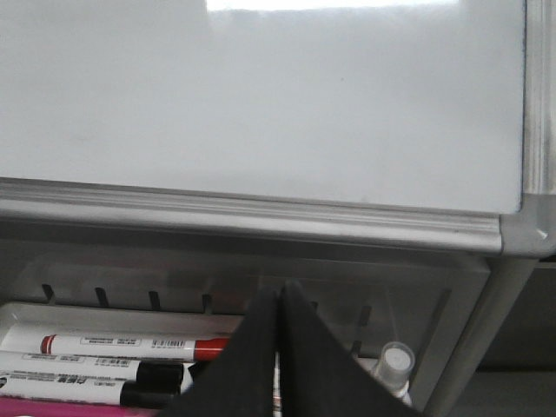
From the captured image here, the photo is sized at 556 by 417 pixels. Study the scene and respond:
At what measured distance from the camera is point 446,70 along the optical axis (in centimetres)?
21.7

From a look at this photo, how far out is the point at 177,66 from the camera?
218mm

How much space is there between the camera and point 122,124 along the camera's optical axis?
0.706ft

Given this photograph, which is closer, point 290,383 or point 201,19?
point 290,383

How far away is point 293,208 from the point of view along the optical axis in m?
0.209

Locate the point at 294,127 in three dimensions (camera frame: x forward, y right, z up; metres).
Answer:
(0.215, 0.007, 0.037)

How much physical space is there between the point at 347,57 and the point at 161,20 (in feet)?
0.320

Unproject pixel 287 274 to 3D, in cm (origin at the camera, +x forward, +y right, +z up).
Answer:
(28.7, 0.4, -5.1)

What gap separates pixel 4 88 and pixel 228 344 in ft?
0.673

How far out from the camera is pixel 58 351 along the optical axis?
0.304m

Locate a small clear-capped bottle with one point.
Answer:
(393, 360)

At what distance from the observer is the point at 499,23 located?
0.218 metres

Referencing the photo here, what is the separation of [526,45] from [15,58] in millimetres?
259

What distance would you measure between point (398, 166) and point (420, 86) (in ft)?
0.139

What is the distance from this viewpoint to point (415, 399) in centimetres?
36.4

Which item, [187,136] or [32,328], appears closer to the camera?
[187,136]

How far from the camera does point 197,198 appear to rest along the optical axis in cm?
21.0

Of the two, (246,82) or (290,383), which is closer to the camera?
(290,383)

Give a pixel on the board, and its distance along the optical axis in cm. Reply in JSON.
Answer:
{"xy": [261, 96], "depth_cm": 21.6}
